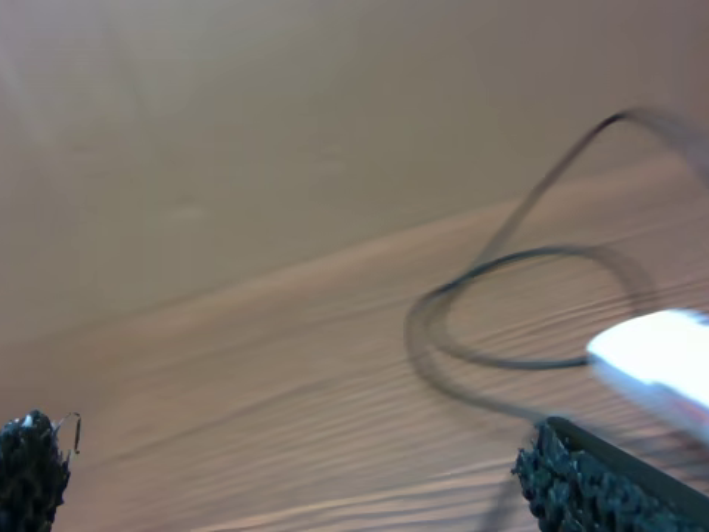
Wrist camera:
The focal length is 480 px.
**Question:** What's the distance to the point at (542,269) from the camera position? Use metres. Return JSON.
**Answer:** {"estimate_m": 0.466}

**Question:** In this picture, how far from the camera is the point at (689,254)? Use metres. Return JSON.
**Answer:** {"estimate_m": 0.424}

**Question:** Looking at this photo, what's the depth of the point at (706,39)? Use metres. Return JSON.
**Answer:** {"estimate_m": 0.576}

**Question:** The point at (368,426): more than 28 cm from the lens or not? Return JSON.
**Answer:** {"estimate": true}

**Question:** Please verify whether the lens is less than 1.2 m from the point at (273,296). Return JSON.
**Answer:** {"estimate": true}

